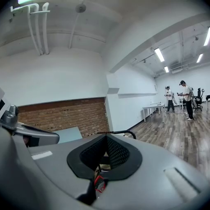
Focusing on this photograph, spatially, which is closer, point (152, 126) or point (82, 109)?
point (82, 109)

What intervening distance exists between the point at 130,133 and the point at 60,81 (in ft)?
5.451

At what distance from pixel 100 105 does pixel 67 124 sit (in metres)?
1.010

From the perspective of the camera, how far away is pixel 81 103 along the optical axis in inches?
60.00

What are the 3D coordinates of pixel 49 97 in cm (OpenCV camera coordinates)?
(-117.5, -16.6, 105.5)

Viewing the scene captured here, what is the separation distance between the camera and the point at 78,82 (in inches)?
55.03

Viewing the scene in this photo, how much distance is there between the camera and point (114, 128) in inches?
66.68

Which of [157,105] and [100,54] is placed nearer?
[100,54]

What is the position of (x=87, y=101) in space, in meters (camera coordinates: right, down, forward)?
(-0.475, -0.092, 1.600)

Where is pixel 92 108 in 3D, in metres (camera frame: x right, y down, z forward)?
(-0.331, 0.085, 1.661)

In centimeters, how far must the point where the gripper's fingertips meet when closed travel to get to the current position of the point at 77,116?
150.6

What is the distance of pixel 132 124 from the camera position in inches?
93.70

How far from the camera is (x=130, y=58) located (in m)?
1.140

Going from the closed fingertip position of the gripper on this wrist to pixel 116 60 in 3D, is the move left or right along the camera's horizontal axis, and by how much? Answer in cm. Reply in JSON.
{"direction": "right", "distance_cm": 28.4}

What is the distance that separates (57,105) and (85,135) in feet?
3.287

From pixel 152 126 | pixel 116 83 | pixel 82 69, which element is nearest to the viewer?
pixel 82 69

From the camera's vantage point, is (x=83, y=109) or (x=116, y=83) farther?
(x=116, y=83)

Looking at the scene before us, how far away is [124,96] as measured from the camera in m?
2.312

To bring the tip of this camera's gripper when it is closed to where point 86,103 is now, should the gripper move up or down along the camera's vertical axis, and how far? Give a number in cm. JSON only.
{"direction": "up", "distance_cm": 7.8}

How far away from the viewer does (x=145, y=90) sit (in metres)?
3.239

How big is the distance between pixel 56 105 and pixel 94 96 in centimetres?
95.5

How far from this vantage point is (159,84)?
4.292 meters

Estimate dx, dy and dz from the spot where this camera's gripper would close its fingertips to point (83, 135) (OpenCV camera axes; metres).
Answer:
(-0.539, 0.731, 1.336)

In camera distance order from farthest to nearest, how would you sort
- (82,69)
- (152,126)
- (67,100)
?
1. (152,126)
2. (82,69)
3. (67,100)

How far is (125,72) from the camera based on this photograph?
246.1 centimetres

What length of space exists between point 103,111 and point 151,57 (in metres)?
3.837

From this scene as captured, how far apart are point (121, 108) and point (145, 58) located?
2741 mm
